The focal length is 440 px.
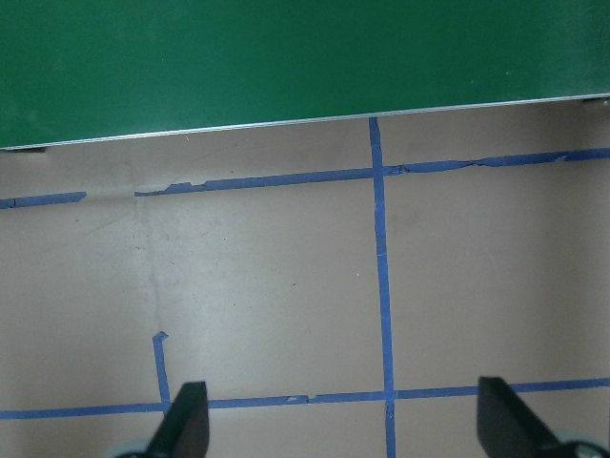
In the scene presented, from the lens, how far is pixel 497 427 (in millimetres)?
130

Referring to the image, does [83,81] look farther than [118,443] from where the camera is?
No

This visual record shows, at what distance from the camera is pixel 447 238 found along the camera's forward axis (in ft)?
1.486

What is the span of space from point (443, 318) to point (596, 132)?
238mm

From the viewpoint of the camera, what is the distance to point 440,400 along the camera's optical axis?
1.574 ft

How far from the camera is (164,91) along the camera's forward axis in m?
0.371

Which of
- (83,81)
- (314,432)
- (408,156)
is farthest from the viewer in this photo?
(314,432)

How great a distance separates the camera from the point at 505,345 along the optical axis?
1.535 feet

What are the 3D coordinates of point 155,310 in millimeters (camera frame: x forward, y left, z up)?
(478, 166, -89)

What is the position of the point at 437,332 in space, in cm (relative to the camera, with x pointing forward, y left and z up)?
(46.9, -13.6, -11.1)

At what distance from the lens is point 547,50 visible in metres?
0.356

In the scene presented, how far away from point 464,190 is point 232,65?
0.833ft

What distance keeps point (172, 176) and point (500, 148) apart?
33.2 centimetres

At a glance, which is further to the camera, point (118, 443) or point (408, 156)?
point (118, 443)

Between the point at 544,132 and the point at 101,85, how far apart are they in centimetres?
41.4

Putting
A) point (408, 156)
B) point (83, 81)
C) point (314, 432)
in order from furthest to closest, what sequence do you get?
point (314, 432) → point (408, 156) → point (83, 81)

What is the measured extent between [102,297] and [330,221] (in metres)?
0.260

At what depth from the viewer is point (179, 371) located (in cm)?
48.7

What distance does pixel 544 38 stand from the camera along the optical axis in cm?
35.5

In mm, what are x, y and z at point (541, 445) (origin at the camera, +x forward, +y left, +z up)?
(108, -58, -54)

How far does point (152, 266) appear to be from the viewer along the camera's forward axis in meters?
0.470

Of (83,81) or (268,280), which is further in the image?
(268,280)

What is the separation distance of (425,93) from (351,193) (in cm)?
12.7
